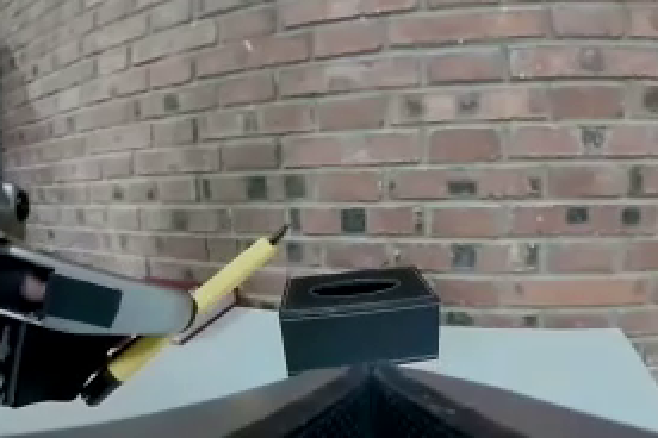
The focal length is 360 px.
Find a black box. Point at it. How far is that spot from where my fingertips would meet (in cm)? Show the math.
Where the fingertips would meet: at (357, 352), depth ≈ 10.7 cm
Black box: at (365, 315), depth ≈ 42.2 cm
Forward = object depth − fingertip depth = 42.2 − 10.7 = 31.5 cm
Right of the fingertips ≈ -1.0 cm
Down from the fingertips ≈ 10.8 cm
Straight-line distance = √(forward² + right² + down²) = √(31.5² + (-1.0)² + 10.8²) = 33.3 cm
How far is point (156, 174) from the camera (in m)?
0.655
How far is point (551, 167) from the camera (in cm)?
49.0
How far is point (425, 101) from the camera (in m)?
0.520
